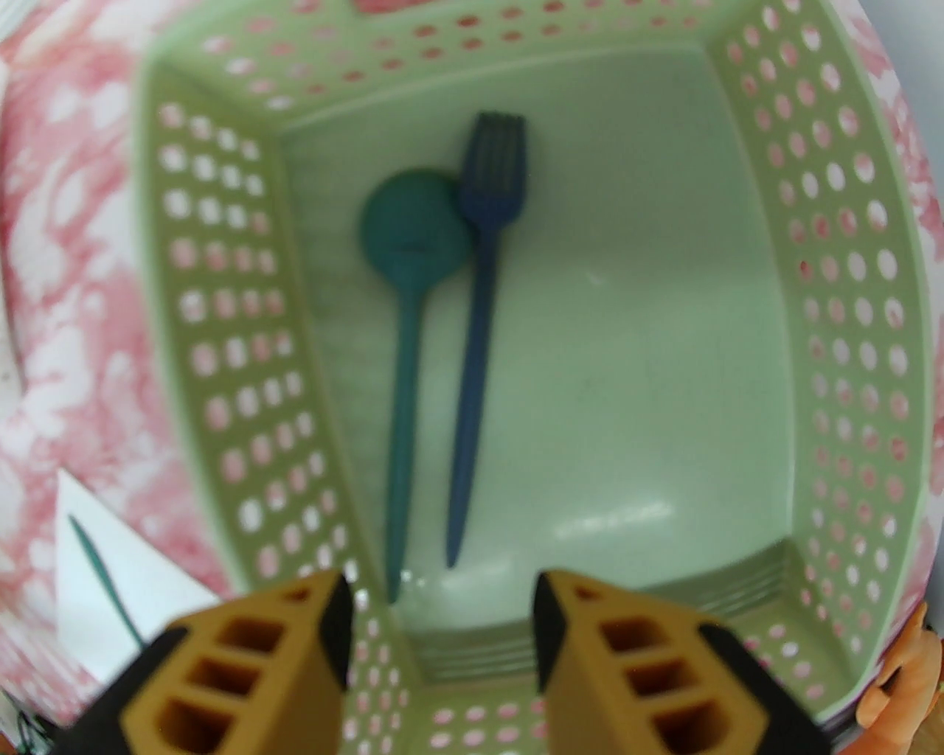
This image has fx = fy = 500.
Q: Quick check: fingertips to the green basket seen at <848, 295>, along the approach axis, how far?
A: Roughly 56 millimeters.
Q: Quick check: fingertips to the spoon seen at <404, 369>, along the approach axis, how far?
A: Roughly 98 millimeters.
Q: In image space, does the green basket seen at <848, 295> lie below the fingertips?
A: No.
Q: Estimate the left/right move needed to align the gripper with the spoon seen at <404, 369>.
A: About 16 millimeters left, I think.
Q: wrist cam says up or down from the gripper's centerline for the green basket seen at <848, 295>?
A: Camera frame says up.
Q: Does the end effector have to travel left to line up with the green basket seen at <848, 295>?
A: no
